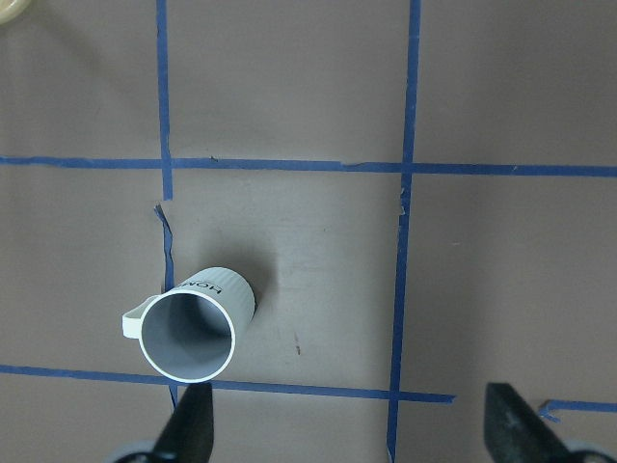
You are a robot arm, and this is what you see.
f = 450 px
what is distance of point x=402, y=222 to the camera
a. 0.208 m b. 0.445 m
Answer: b. 0.445 m
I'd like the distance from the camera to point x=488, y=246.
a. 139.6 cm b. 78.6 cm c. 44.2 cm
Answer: c. 44.2 cm
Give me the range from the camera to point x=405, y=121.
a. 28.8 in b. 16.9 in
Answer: b. 16.9 in
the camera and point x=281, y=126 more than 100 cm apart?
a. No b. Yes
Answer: a. No
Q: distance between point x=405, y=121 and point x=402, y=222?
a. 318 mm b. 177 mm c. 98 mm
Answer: c. 98 mm
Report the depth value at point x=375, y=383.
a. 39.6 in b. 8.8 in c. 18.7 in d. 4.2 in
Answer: c. 18.7 in
